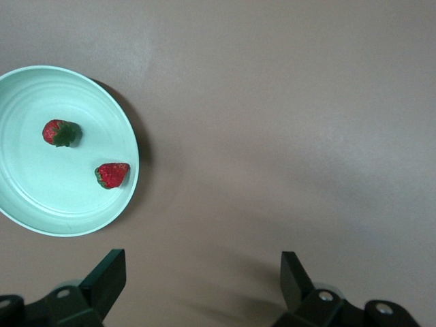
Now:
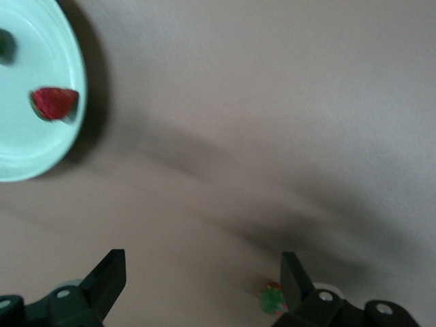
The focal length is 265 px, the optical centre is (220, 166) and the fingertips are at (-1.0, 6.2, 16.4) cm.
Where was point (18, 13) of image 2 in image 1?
[85, 110]
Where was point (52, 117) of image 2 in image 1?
[112, 186]
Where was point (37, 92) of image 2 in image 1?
[102, 169]
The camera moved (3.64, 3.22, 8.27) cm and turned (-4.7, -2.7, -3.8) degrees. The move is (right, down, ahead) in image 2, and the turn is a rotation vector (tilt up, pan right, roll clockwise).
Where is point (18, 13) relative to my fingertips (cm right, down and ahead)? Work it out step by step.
In image 1: (85, 110)
Lens distortion: small
Corrected for the turn = (85, 110) rotated by (4.7, 2.7, 3.8) degrees = (102, 80)
Parallax in x = 102 - 18 = 84 px
Pixels from centre = 102 - 220 = -118 px
Depth = (focal length * move right - pixels from centre * move ahead) / parallax = (265 * 3.64 - (-118) * 8.27) / 84 = (964.6 - (-975.86)) / 84 = 1940.46 / 84 = 23.1 cm
Right of the camera = (x - centre x) * depth / focal length = (18 - 220) * 23.1 / 265 = -17.6 cm
Down from the camera = (y - centre y) * depth / focal length = (13 - 166) * 23.1 / 265 = -13.3 cm
Offset = (right, down, depth) - fingertips = (-17.6, -13.3, 23.1) - (-1.0, 6.2, 16.4) = (-16.6, -19.5, 6.7) cm
Would the fingertips close on that exact spot? no
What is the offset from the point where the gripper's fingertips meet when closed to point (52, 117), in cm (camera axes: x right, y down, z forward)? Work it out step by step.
In image 1: (112, 186)
Lens distortion: small
Corrected for the turn = (112, 186) rotated by (4.7, 2.7, 3.8) degrees = (126, 157)
Parallax in x = 126 - 52 = 74 px
Pixels from centre = 126 - 220 = -94 px
Depth = (focal length * move right - pixels from centre * move ahead) / parallax = (265 * 3.64 - (-94) * 8.27) / 74 = (964.6 - (-777.38)) / 74 = 1741.98 / 74 = 23.5 cm
Right of the camera: about -15.1 cm
Down from the camera: about -4.4 cm
Offset = (right, down, depth) - fingertips = (-15.1, -4.4, 23.5) - (-1.0, 6.2, 16.4) = (-14.1, -10.6, 7.1) cm
Would the fingertips close on that exact spot? no
